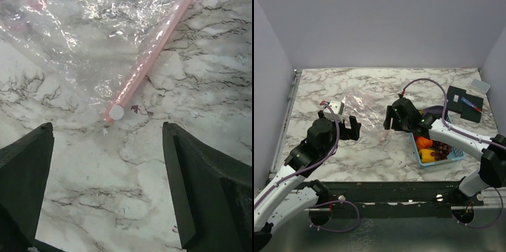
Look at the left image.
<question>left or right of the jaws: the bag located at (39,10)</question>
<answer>left</answer>
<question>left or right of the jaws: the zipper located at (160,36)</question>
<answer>right</answer>
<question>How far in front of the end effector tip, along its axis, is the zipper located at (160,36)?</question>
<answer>0.134 meters</answer>
